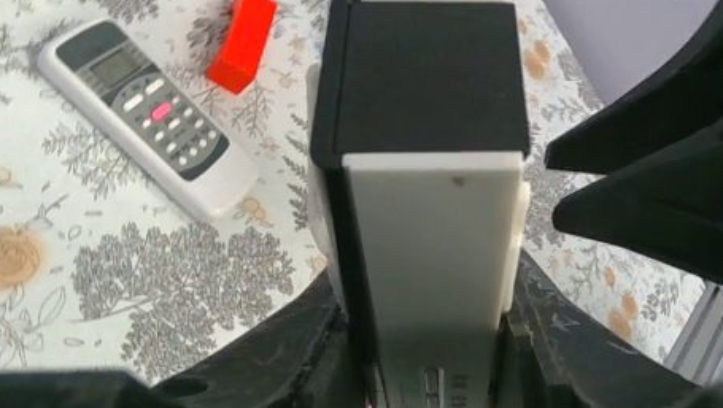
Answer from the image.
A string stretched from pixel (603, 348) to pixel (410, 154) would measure 3.7 cm.
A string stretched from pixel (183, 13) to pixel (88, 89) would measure 11.0 cm.
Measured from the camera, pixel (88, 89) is 39.4 cm away.
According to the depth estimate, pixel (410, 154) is 7.3 cm from the camera.
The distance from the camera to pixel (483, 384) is 11.4 cm.
